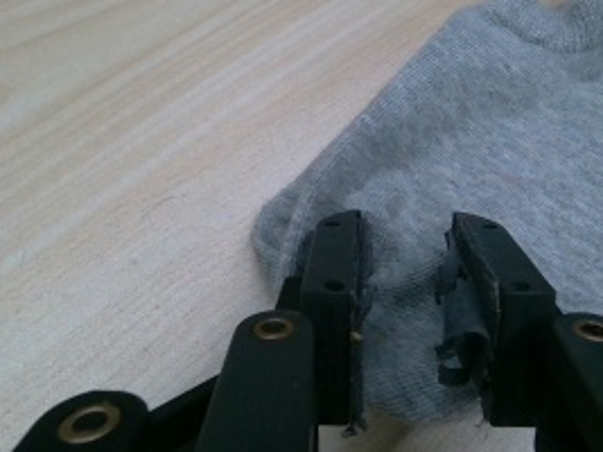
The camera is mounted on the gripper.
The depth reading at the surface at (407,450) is 10 cm.
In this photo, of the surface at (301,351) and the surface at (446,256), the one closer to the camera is the surface at (301,351).
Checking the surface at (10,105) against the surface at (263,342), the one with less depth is the surface at (263,342).
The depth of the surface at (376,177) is 11 cm.
